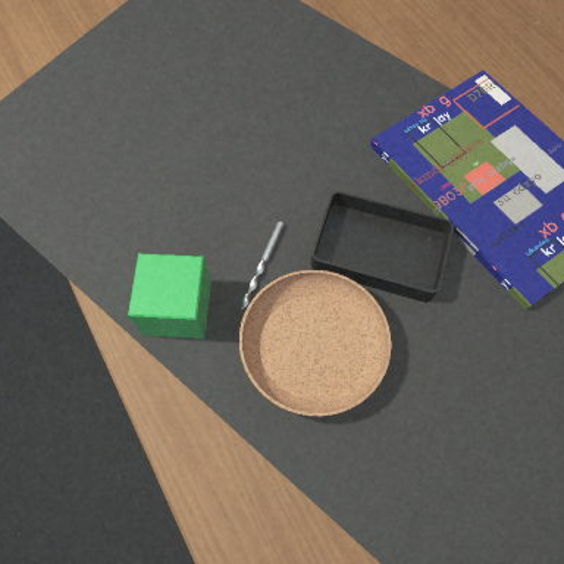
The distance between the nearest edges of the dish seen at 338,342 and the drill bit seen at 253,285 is 0.9 cm.
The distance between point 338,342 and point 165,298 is 12.7 cm.
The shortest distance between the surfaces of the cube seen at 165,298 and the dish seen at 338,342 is 2.6 cm.
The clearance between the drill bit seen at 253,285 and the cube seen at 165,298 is 2.4 cm.
